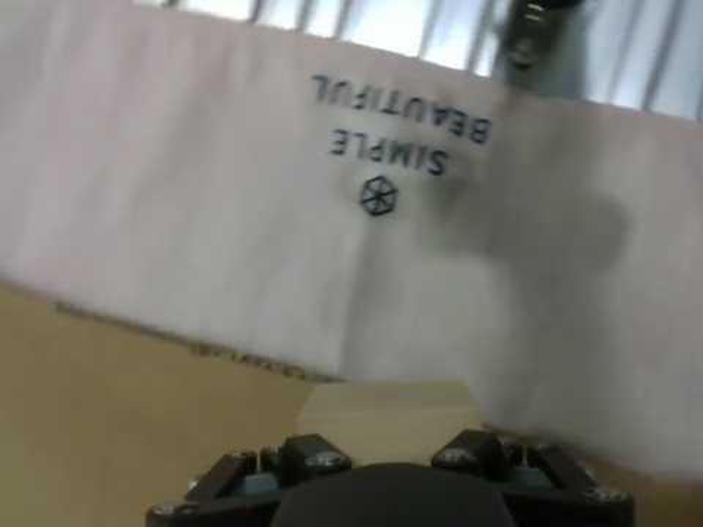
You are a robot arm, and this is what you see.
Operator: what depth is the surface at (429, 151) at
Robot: 0.284 m
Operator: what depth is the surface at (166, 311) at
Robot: 0.305 m
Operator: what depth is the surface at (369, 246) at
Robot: 0.294 m
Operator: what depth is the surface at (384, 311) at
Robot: 0.293 m
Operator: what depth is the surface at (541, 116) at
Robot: 0.285 m
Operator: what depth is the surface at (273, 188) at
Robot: 0.300 m
